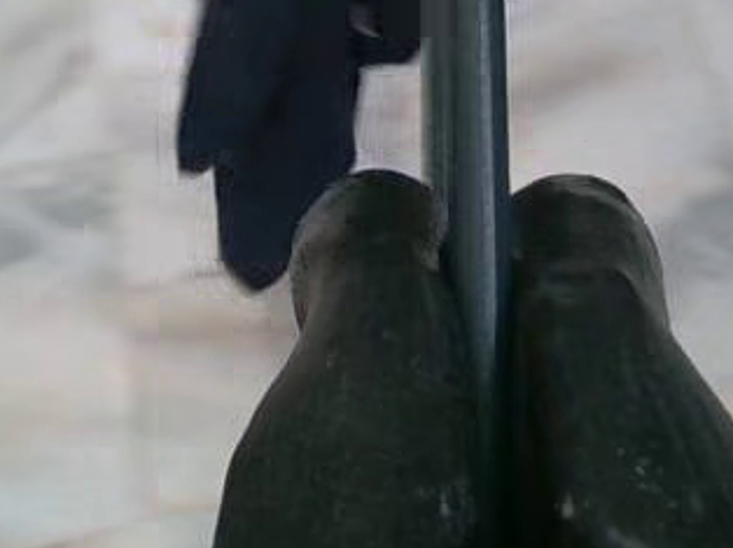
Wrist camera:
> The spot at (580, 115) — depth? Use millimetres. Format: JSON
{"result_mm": 879}
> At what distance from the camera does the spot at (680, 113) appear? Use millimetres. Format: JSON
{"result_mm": 872}
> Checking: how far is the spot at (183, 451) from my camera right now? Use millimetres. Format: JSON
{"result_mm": 800}
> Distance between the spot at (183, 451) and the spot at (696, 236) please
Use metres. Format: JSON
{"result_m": 0.484}
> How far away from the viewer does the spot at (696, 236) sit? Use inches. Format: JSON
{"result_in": 32.9}
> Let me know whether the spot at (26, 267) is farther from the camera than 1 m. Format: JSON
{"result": false}
